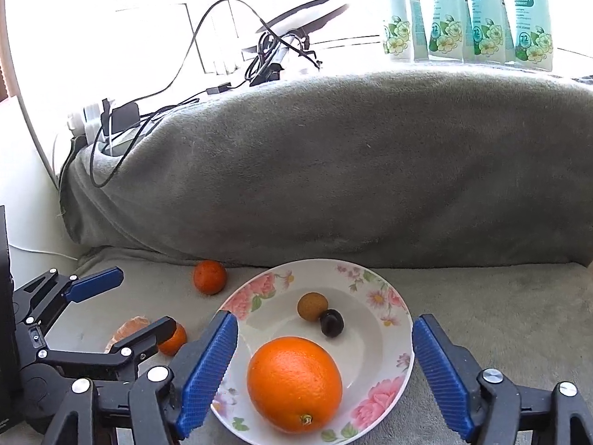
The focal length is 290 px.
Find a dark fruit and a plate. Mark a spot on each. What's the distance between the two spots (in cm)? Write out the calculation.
Dark fruit: pixel (331, 323), depth ≈ 23.6 cm
Plate: pixel (382, 321), depth ≈ 22.8 cm
Difference across the image ≈ 4.1 cm
Depth difference = 23.6 - 22.8 = 0.8 cm
Total distance = sqrt(difference across the image^2 + depth difference^2) = sqrt(4.1^2 + 0.8^2) = 4.2 cm
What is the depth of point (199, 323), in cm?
28.6
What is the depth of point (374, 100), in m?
0.189
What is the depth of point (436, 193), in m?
0.226
